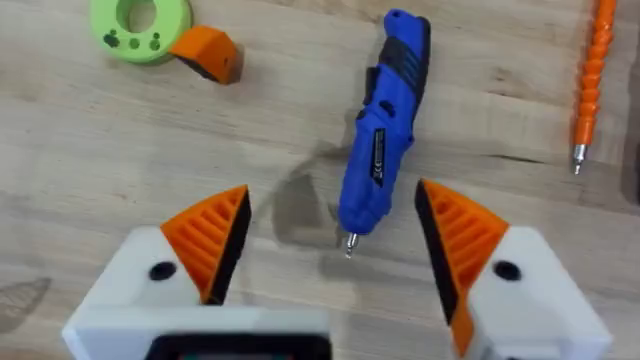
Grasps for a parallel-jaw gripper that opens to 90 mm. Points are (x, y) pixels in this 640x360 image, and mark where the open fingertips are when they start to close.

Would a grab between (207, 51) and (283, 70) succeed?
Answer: No

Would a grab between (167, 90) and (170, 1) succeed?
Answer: No

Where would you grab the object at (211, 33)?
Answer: [[159, 45], [242, 52]]

